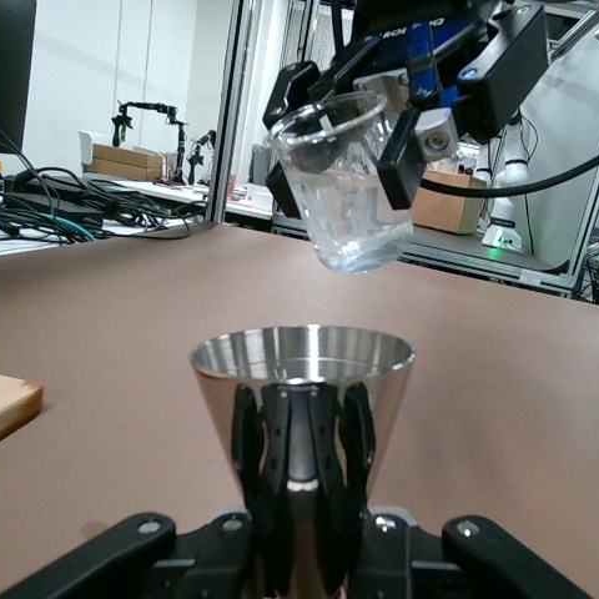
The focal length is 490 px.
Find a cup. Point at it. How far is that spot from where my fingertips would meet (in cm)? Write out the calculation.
Where the fingertips would meet: pixel (320, 487), depth: about 16.4 cm
Cup: pixel (328, 144), depth: about 22.6 cm
Ahead = object depth - fingertip depth = 22.6 - 16.4 = 6.2 cm
Right of the fingertips: about 0.0 cm
Down from the fingertips: about -13.7 cm
Straight-line distance = sqrt(ahead^2 + right^2 + down^2) = sqrt(6.2^2 + 0.0^2 + (-13.7)^2) = 15.0 cm
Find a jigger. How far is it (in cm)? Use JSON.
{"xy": [301, 398], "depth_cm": 9.2}
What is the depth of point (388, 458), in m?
0.341
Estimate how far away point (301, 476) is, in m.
0.094
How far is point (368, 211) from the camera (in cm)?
24.4
